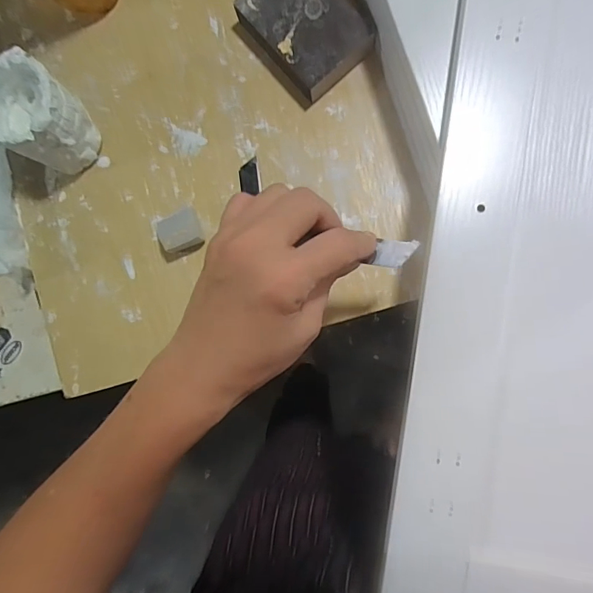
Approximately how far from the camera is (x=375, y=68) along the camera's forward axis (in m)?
0.35

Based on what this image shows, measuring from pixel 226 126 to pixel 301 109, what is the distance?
0.217 feet

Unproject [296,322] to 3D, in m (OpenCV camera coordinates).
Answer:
(0.000, 0.013, 0.221)

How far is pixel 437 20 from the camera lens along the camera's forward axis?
292 mm

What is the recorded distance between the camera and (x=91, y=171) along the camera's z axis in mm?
380

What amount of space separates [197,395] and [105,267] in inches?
8.24

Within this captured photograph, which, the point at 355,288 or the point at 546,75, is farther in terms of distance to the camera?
the point at 355,288

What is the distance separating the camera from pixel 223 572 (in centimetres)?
44.0

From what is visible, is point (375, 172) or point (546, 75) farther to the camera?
point (375, 172)

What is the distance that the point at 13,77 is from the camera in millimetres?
331

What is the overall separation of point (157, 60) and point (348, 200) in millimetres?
210

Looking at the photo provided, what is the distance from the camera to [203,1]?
0.37 metres

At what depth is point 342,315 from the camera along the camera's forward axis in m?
0.35

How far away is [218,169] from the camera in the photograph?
14.51 inches

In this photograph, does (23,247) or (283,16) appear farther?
(23,247)

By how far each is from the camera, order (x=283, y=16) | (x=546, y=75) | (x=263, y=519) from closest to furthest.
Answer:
(x=546, y=75), (x=283, y=16), (x=263, y=519)

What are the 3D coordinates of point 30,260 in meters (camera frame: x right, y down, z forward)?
(-0.236, -0.032, 0.382)

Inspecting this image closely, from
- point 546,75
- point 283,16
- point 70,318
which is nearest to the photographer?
point 546,75

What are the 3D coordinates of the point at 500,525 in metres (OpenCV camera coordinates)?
(0.128, 0.143, 0.265)

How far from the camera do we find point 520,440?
26.8 centimetres

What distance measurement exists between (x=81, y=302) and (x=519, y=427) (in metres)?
0.35

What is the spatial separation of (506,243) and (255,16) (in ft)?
0.87

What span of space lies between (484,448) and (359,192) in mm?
213
